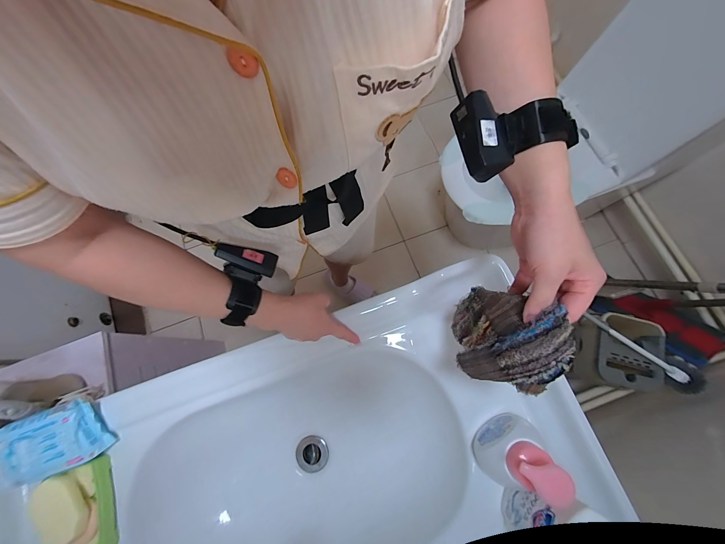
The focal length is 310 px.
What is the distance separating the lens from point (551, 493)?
296 mm

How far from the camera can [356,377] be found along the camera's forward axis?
59.8 cm

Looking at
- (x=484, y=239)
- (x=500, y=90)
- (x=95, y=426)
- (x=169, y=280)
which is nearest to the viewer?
(x=500, y=90)

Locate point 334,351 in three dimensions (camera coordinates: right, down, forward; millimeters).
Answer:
(-57, 161, 621)

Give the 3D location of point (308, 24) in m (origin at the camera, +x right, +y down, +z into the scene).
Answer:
(-0.028, -0.129, 0.159)

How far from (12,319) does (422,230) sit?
1.346 meters

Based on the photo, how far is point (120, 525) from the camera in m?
0.450

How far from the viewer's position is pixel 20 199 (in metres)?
0.198

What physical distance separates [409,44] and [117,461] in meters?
0.663

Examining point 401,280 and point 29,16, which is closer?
point 29,16

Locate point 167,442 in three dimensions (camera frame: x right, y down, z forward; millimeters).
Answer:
(-332, 290, 519)

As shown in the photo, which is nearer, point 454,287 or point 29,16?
point 29,16

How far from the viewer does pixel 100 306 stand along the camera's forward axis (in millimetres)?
1161

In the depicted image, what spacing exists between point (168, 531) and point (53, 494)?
0.547 feet

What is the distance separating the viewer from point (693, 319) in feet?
3.191

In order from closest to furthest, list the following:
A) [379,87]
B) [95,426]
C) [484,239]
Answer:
[379,87] < [95,426] < [484,239]

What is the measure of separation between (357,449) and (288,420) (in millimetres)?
142

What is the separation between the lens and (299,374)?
61.9 cm

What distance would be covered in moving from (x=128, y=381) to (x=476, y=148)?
0.869 metres

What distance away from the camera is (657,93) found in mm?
804

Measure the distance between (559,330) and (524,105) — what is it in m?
0.185

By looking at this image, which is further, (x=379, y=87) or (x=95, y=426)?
(x=95, y=426)

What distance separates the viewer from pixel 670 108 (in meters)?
0.770
